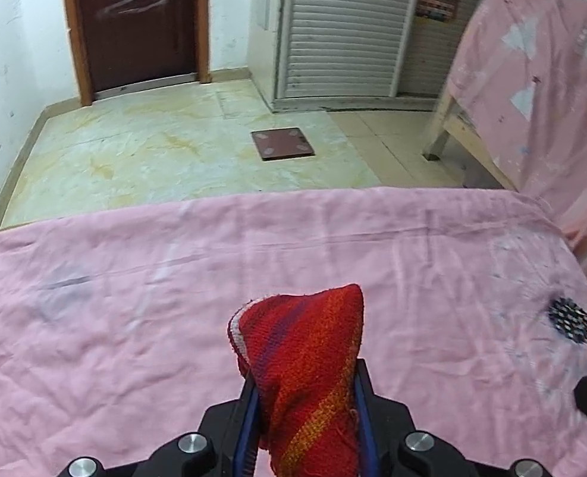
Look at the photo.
How far does point (503, 59) lie from the point of view of this shot (m)? Round it. Tell me briefly.
Point (503, 59) sits about 1.2 meters away.

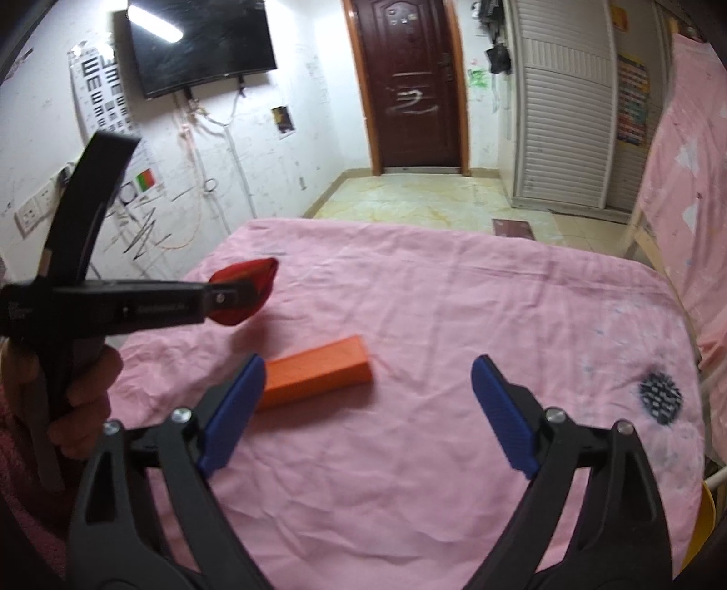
How far does point (544, 189) lie from the point of view of this shot (m)? Round it. Tell me briefly.
Point (544, 189) sits about 1.6 meters away.

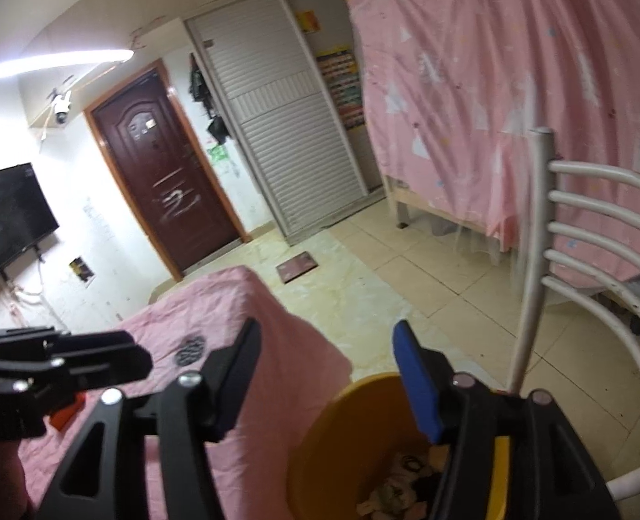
How far does point (160, 244) lie from the point of view of this shot (m)? Round it. Tell me briefly.
Point (160, 244) sits about 2.4 meters away.

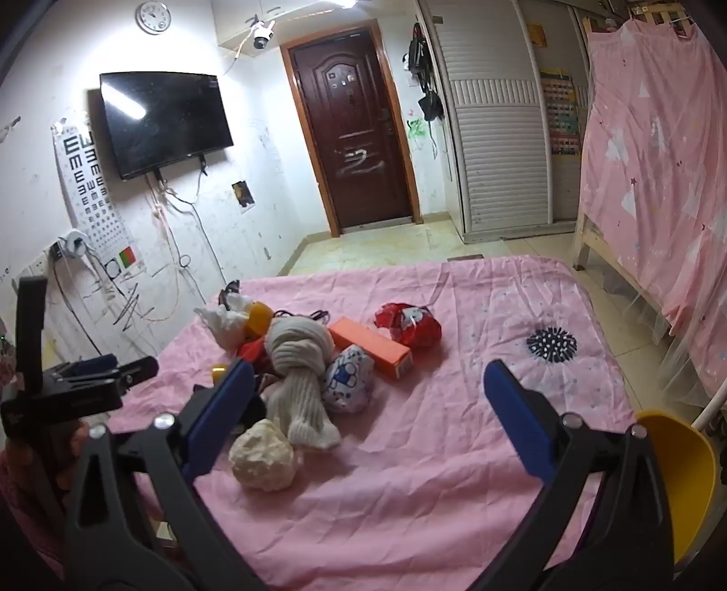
How far does point (335, 288) lie from the point of view of this shot (m)? Round it. Tell me briefly.
Point (335, 288) sits about 0.4 meters away.

